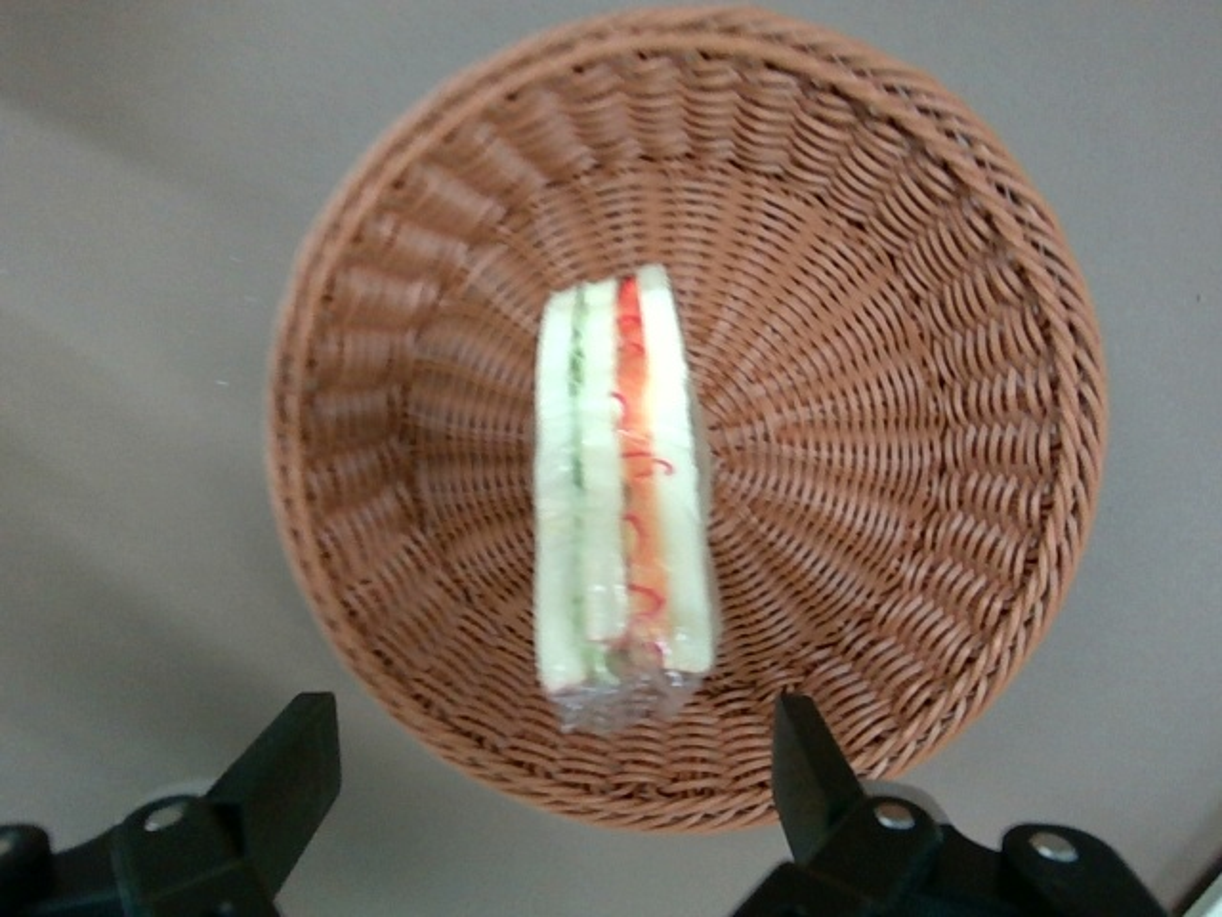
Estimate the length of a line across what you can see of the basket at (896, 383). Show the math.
Real span ≈ 29.0 cm
Edges: (291, 557), (1081, 277)
Span in the image = sqrt((1081 - 291)^2 + (557 - 277)^2) = 838 px
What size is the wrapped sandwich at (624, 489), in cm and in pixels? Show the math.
Real span ≈ 13.7 cm
Edges: (622, 278), (627, 721)
Span in the image = sqrt((627 - 622)^2 + (721 - 278)^2) = 443 px
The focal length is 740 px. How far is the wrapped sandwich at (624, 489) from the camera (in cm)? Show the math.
Distance from the camera = focal length * real span / span in the image = 740 * 13.7 / 443 = 22.9 cm
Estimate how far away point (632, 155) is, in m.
0.280
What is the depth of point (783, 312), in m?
0.285
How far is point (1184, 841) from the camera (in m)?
0.335
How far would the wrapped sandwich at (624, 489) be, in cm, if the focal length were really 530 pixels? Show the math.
Distance from the camera = focal length * real span / span in the image = 530 * 13.7 / 443 = 16.4 cm
